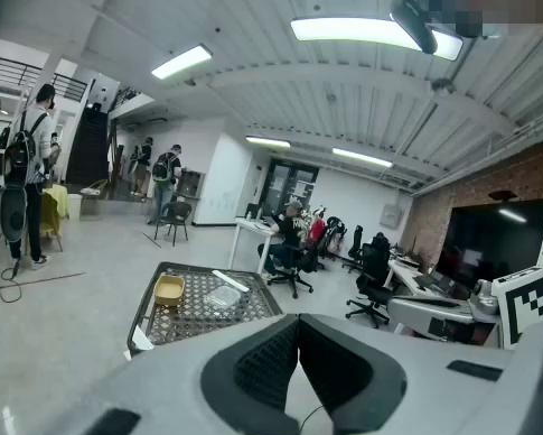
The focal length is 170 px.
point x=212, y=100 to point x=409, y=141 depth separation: 0.97 m.
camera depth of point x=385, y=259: 2.05 m.
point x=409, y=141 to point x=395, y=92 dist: 1.20 m.
